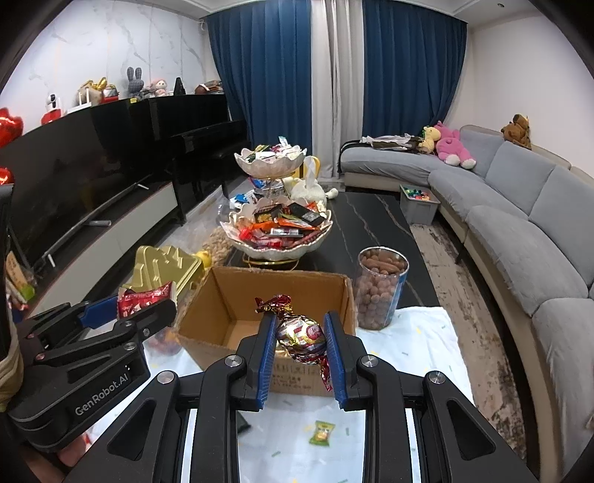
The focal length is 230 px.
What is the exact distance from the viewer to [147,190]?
4.552 feet

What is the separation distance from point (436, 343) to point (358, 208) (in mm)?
641

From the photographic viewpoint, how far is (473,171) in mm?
1598

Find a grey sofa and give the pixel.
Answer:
[519, 223]

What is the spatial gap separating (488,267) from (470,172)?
4.317 ft

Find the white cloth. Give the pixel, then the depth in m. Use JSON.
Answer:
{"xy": [419, 334], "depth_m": 0.407}

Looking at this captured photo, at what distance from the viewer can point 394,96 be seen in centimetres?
188.9

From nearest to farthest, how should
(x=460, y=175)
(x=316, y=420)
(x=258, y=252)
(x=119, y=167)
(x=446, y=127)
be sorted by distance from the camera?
1. (x=316, y=420)
2. (x=258, y=252)
3. (x=119, y=167)
4. (x=460, y=175)
5. (x=446, y=127)

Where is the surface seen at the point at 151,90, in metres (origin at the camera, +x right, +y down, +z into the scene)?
(-1.278, -1.421, 1.257)

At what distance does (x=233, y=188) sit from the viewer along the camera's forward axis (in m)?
2.342

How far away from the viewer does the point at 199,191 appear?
203.0cm

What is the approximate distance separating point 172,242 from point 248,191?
1041mm

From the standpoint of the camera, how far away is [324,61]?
1.757 m

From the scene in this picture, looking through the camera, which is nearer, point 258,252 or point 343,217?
point 258,252

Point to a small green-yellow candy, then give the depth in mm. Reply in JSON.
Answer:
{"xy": [322, 433], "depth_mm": 270}

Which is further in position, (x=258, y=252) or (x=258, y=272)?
(x=258, y=252)

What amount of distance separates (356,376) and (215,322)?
369mm

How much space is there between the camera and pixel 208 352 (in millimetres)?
267

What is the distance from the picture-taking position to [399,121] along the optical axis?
2080 mm

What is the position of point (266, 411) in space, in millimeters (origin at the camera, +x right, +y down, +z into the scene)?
(-55, 254, 309)

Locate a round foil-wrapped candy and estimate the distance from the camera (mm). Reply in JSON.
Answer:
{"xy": [302, 334], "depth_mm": 107}
